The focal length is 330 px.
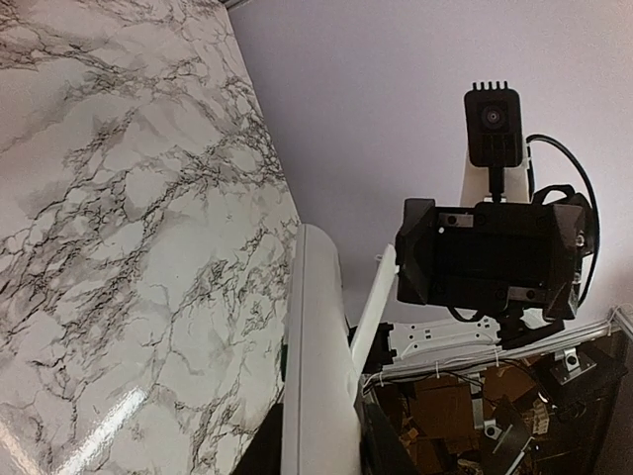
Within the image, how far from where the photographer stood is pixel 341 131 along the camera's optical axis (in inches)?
26.66

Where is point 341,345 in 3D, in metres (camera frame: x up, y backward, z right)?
(-0.029, -0.094, 0.005)

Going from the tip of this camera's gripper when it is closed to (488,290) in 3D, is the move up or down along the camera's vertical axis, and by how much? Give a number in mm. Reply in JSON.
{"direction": "up", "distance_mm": 25}

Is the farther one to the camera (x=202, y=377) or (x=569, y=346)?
(x=569, y=346)

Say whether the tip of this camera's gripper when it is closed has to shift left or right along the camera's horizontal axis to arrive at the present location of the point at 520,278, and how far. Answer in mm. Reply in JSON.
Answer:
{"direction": "right", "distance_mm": 124}

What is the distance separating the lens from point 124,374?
0.793 feet

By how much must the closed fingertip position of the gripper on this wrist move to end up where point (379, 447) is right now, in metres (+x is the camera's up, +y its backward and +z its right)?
(0.006, 0.027, 0.012)

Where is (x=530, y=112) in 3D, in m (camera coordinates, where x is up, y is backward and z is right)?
(0.273, -0.564, 0.431)

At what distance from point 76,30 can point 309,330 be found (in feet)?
1.277

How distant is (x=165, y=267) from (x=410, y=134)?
0.534m

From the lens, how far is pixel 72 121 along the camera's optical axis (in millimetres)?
237

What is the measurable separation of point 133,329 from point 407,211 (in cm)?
25.5

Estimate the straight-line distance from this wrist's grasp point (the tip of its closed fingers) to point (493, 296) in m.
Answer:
0.141

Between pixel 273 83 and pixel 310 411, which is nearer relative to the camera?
pixel 310 411

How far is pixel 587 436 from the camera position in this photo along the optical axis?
8.406 ft

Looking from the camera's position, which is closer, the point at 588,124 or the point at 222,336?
the point at 222,336

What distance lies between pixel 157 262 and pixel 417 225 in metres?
0.268

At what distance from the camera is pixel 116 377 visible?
23.3cm

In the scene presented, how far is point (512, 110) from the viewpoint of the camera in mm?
168

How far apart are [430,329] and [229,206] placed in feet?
1.254

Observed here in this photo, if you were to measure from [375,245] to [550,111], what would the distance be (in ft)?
1.628

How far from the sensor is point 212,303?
38.5 cm

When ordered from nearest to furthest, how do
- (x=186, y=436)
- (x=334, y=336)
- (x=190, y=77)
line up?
1. (x=334, y=336)
2. (x=186, y=436)
3. (x=190, y=77)

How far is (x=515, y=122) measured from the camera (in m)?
0.170

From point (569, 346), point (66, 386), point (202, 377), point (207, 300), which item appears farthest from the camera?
point (569, 346)

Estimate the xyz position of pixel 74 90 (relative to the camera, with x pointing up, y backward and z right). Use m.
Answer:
(0.149, -0.239, -0.242)

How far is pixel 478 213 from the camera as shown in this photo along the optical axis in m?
0.193
